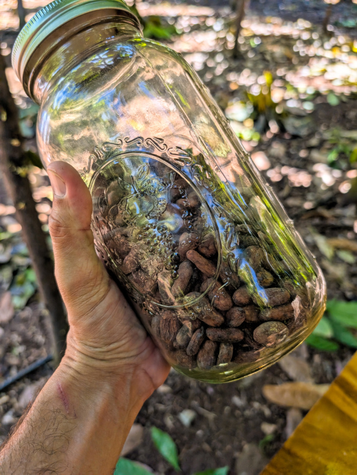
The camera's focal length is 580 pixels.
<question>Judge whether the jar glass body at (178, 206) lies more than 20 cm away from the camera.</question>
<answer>Yes.</answer>
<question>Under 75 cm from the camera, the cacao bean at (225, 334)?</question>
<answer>Yes.</answer>
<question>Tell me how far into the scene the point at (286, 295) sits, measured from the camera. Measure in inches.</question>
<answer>The depth is 12.6 in.</answer>
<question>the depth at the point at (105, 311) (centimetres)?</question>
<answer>Roughly 39.0 cm.</answer>
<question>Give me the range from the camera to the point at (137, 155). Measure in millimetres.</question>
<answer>It's about 332 mm away.</answer>
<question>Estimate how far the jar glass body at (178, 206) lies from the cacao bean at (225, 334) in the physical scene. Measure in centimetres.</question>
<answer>Around 7.5 cm.</answer>
